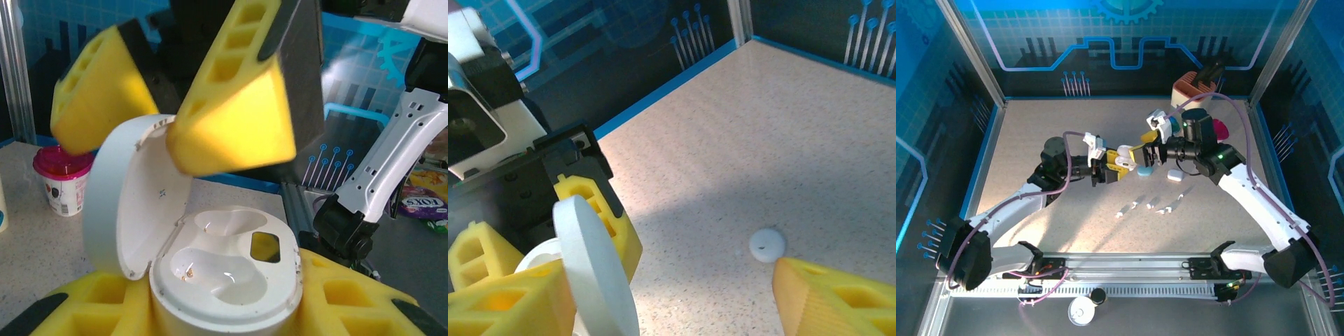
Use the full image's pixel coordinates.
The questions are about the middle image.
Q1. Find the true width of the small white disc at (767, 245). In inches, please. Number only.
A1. 2

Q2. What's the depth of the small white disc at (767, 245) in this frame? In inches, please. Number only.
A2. 15

